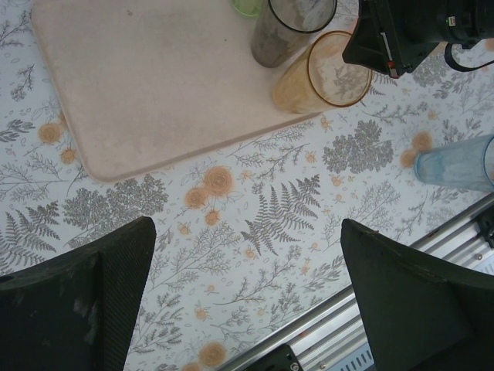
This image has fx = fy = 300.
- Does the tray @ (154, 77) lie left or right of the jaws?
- Left
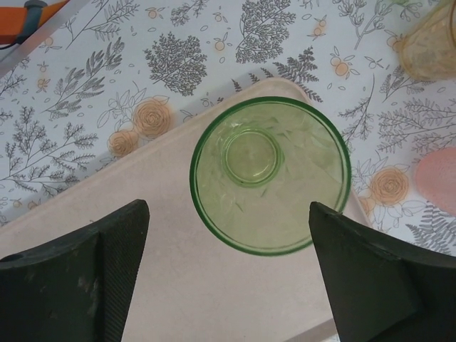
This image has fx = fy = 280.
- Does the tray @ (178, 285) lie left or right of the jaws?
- Left
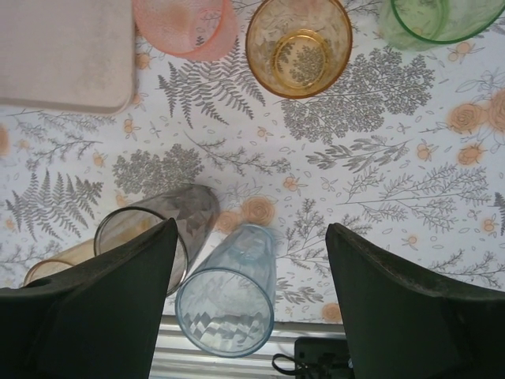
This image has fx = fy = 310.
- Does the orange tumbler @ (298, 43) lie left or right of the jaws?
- Right
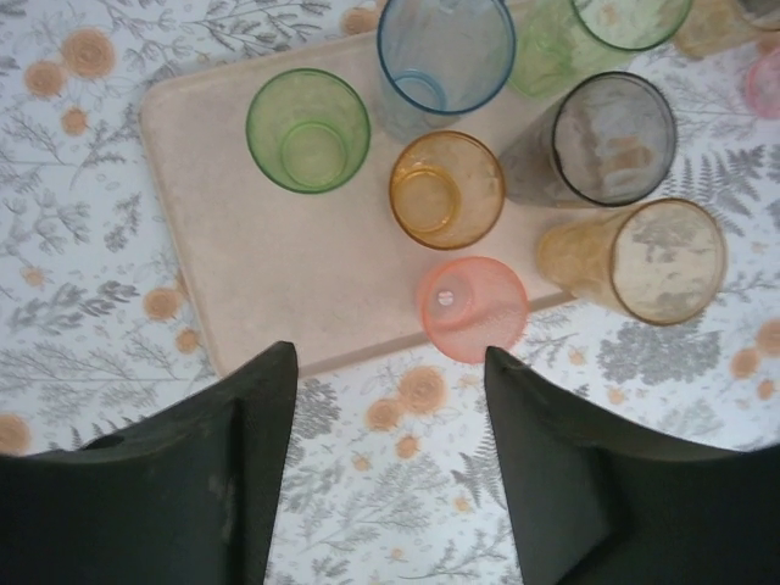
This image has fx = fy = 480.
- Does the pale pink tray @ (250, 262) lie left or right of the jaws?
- Left
